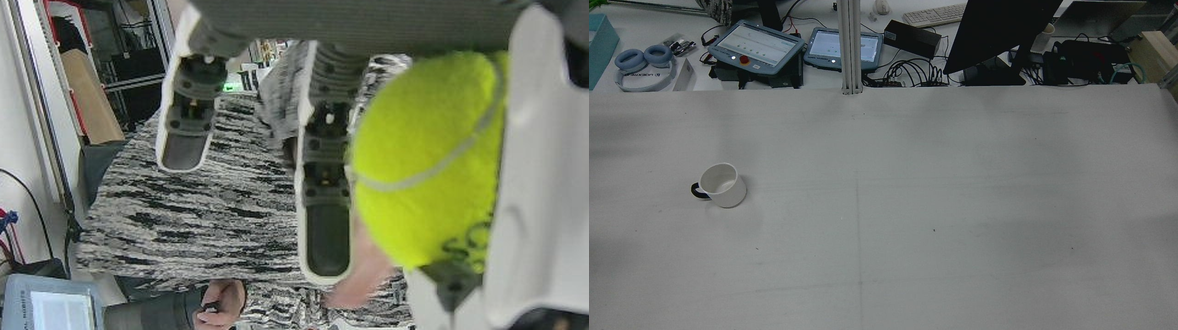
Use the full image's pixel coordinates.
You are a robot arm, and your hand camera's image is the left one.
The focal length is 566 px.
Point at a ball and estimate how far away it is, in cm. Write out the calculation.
Position in the image: (434, 160)
Edge pixels: (421, 265), (432, 57)
Apparent span = √((432 − 421)² + (265 − 57)²) = 208 px
Real span ≈ 4.2 cm
Depth = focal length × real span ÷ apparent span = 566 × 4.2 ÷ 208 = 11.4 cm
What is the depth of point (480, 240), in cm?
11.0
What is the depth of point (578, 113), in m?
0.07
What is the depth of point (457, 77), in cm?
10.7
